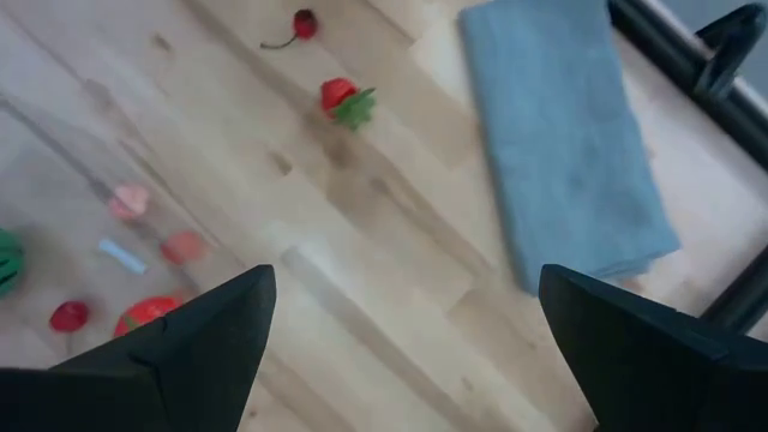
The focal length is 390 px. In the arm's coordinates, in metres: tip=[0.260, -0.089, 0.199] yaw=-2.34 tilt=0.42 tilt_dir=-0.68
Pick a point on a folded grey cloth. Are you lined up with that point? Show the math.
Folded grey cloth: at (558, 132)
Where the gripper would land: (406, 251)
Error right in the image ≈ 0.123 m
Error up in the image ≈ 0.098 m
Image right, in the arm's axes = (cos(yaw), sin(yaw)) = (cos(-2.34), sin(-2.34)) = (-0.696, -0.718)
Image up, in the arm's axes = (-sin(yaw), cos(yaw)) = (0.718, -0.696)
Move = error right · image right + error up · image up = 0.123 · (-0.696, -0.718) + 0.098 · (0.718, -0.696) = (-0.015, -0.157) m
Target = tip + move = (0.260, -0.089) + (-0.015, -0.157) = (0.245, -0.246) m
Distance to move = √((-0.015)² + (-0.157)²) = 0.158 m
Lined up (within 0.02 m)? 0.158 ≥ 0.02, so no
